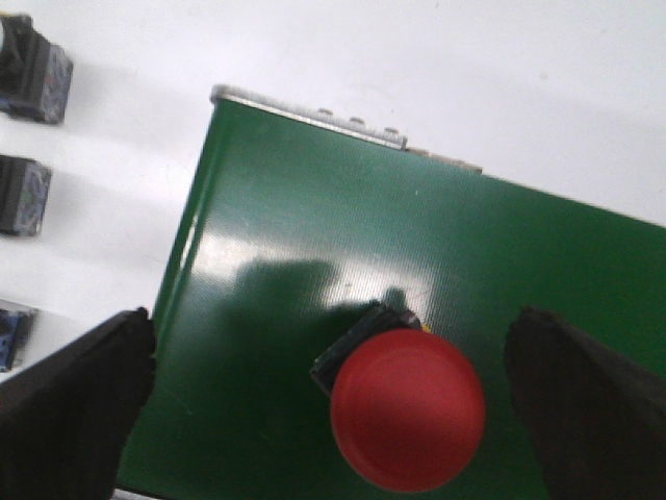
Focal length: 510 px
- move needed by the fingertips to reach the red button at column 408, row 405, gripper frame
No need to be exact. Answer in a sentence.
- I'd say 2 centimeters to the right, 1 centimeter down and 1 centimeter forward.
